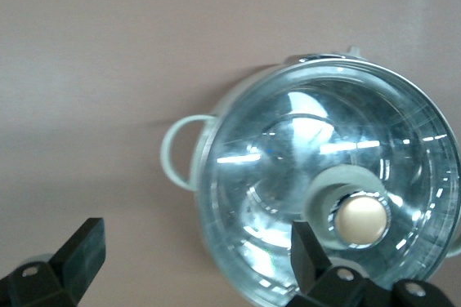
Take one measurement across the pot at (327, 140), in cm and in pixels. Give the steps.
Real span ≈ 23.1 cm
Opposite edges: (210, 250), (444, 118)
Span in pixels = √((444 − 210)² + (250 − 118)²) = 269 px
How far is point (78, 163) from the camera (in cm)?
40.1
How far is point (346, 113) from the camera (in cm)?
35.5
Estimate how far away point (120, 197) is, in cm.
40.6
